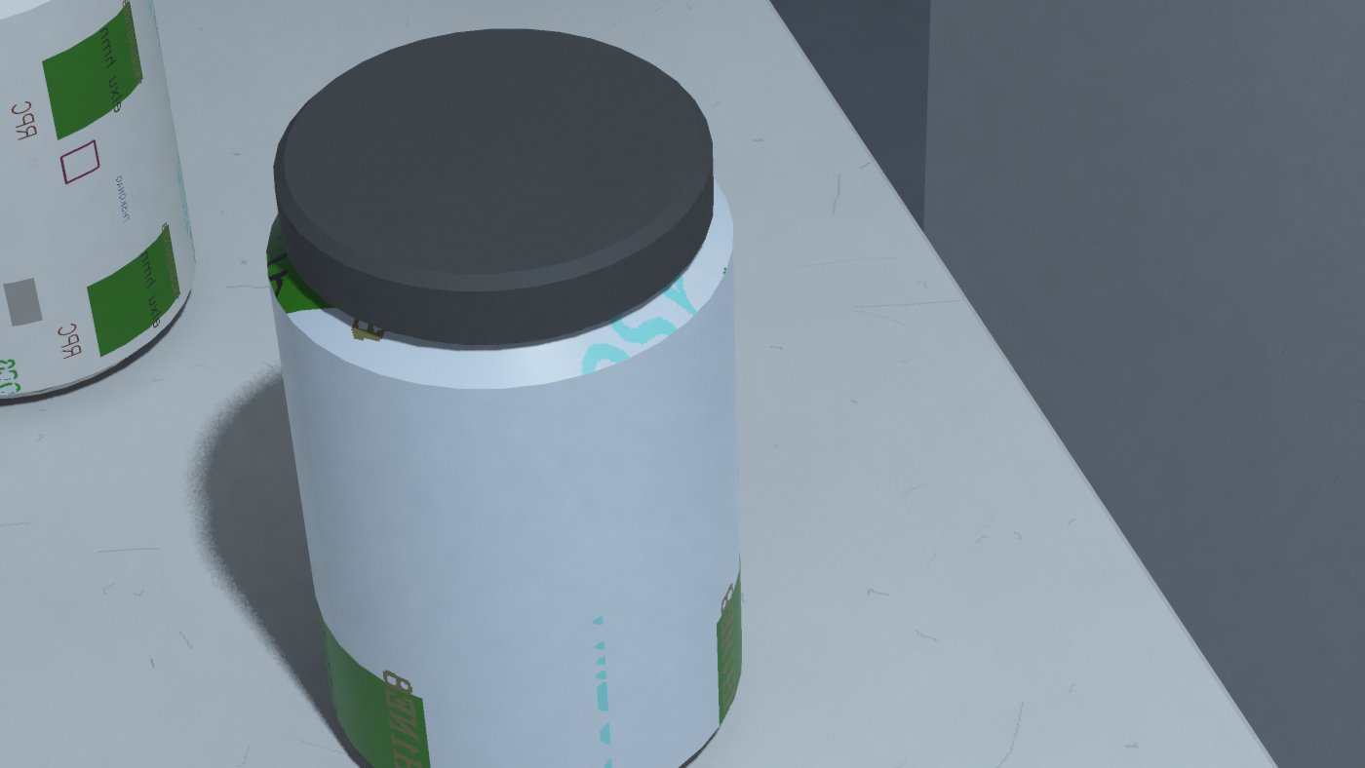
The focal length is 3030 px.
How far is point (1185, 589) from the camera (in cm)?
119.4
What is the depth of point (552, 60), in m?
0.536
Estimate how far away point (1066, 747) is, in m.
0.585
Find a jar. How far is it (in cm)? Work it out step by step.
Position in the image: (513, 403)
Edge pixels: (287, 404), (736, 395)
Size in pixels = sqrt((736 - 287)^2 + (404 - 395)^2) = 449 px
Physical size: about 7.9 cm
Depth = focal length * physical size / size in pixels = 3030 * 7.9 / 449 = 53.3 cm
